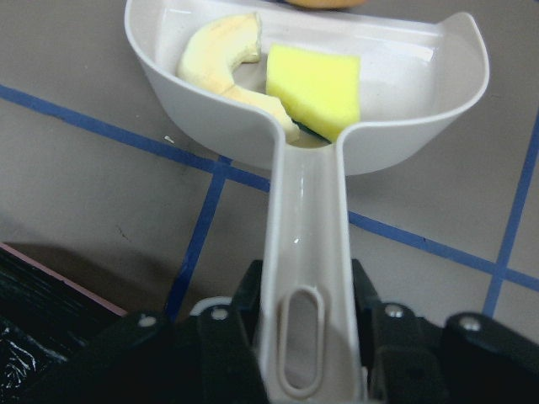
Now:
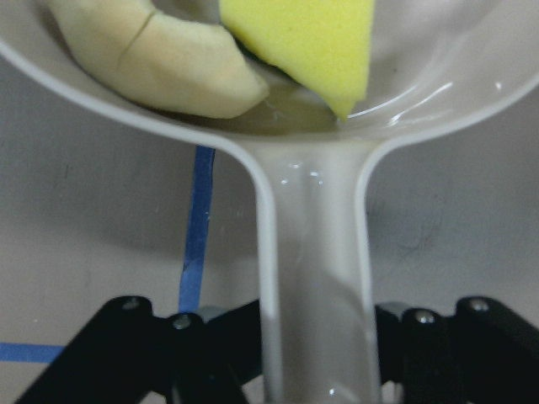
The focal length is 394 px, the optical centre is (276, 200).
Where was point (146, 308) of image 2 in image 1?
on the gripper
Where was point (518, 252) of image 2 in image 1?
[469, 165]
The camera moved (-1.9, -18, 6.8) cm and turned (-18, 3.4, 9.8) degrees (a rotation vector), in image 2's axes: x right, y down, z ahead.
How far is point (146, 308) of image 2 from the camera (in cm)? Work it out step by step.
Match in image 1: it moves with the camera, so can't triangulate
Estimated depth ≈ 10.8 cm
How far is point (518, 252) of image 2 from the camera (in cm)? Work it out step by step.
Match in image 1: (469, 165)
Lens distortion: small
Without the rotation = (469, 165) rotated by (18, -3.4, -9.8) degrees = (437, 2)
Disparity in y = 2 - 252 = -250 px
Pixels from centre = 2 - 200 = -198 px
Depth = (focal length × move down - pixels from centre × move ahead) / disparity = (394 × (-18) - (-198) × 6.8) / (-250) = (-7092 - (-1346.4)) / (-250) = -5745.6 / (-250) = 23.0 cm
